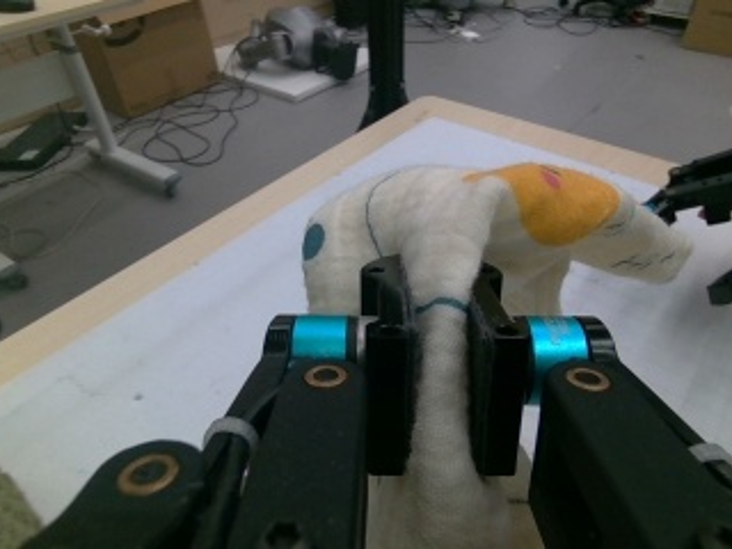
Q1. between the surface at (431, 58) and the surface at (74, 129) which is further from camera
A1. surface at (431, 58)

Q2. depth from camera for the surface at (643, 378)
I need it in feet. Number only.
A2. 1.2

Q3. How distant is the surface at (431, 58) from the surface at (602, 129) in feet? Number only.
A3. 3.5

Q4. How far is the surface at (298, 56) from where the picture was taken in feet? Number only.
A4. 8.1

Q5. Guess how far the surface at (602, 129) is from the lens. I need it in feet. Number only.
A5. 6.6

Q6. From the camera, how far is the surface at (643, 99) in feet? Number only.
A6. 7.3

